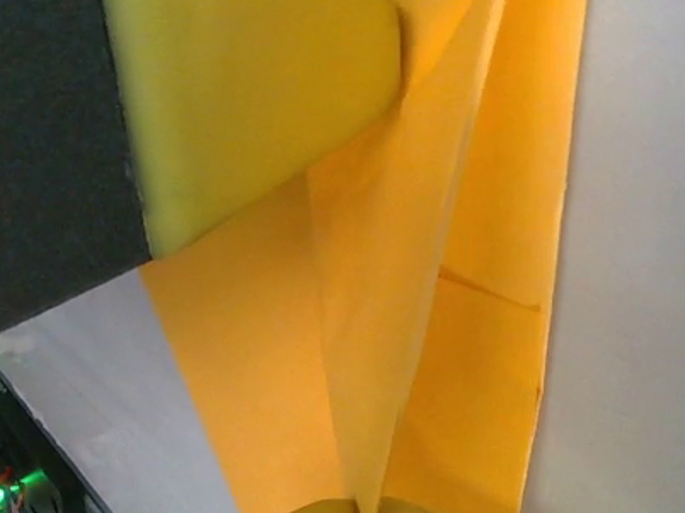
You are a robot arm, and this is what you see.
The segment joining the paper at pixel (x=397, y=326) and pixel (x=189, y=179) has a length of 47mm.
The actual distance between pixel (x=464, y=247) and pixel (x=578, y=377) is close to 22mm.
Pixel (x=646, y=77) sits 68mm from the camera.
